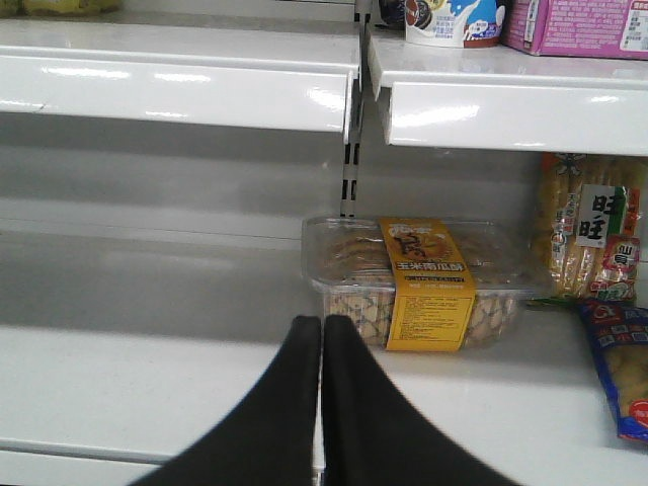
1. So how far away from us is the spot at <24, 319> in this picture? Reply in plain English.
Seen from the camera, the spot at <24, 319> lies at a depth of 53.8 cm.
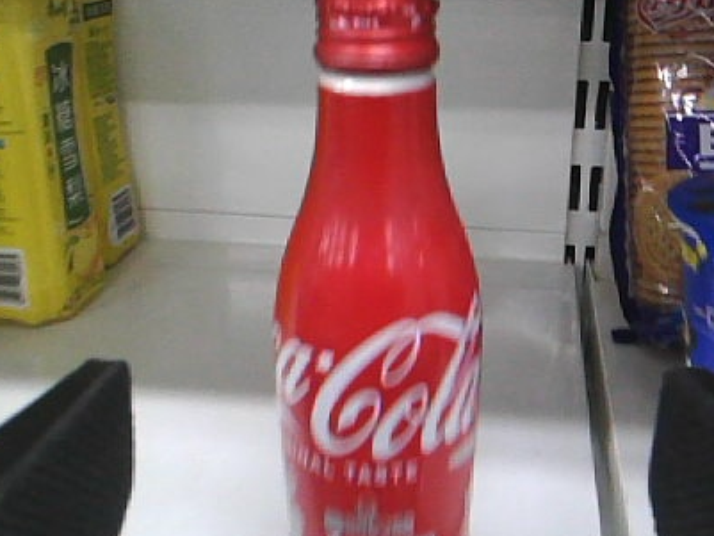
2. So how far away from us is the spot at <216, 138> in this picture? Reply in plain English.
Seen from the camera, the spot at <216, 138> lies at a depth of 53.1 cm.
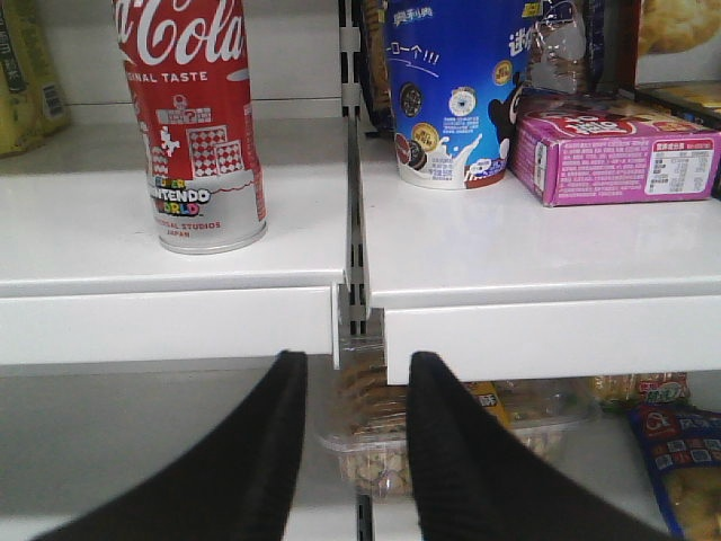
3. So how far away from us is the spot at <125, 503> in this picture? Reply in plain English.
Seen from the camera, the spot at <125, 503> lies at a depth of 6.4 cm.
